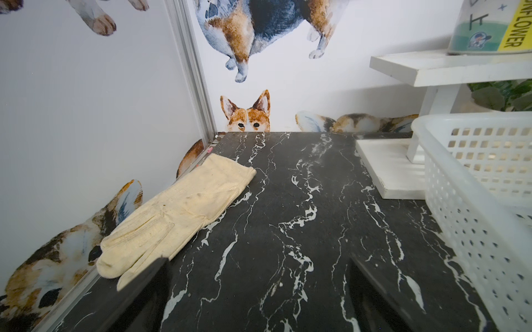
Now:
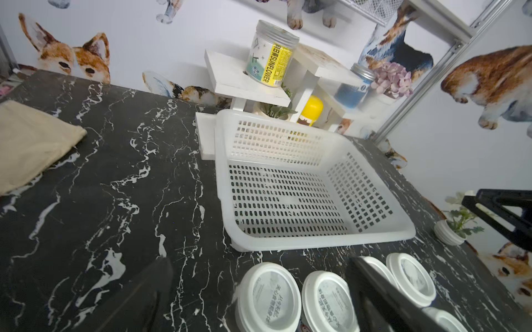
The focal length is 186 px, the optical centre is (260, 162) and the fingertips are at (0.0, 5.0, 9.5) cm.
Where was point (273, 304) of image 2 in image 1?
out of view
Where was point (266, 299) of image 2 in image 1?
out of view
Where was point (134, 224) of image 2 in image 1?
[310, 288]
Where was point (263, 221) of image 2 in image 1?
out of view
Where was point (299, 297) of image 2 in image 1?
out of view
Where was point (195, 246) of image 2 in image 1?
out of view
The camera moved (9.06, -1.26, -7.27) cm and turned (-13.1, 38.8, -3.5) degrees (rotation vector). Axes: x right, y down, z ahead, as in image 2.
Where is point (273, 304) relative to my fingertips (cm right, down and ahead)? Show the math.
In image 1: out of view, so can't triangulate
Depth by eye ≈ 20.3 cm
Right of the camera ≈ 1.5 cm
Down from the camera ≈ 14.5 cm
Offset = (right, down, depth) - fingertips = (1.5, 14.5, 20.3) - (0.0, 5.0, 9.5) = (1.5, 9.5, 10.8) cm
Would the fingertips close on that exact spot? no
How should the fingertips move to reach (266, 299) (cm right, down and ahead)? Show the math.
In image 1: out of view, so can't triangulate
Depth by eye ≈ 20.3 cm
Right of the camera ≈ 0.6 cm
Down from the camera ≈ 14.1 cm
Offset = (right, down, depth) - fingertips = (0.6, 14.1, 20.3) - (0.0, 5.0, 9.5) = (0.6, 9.1, 10.8) cm
Would the fingertips close on that exact spot? no
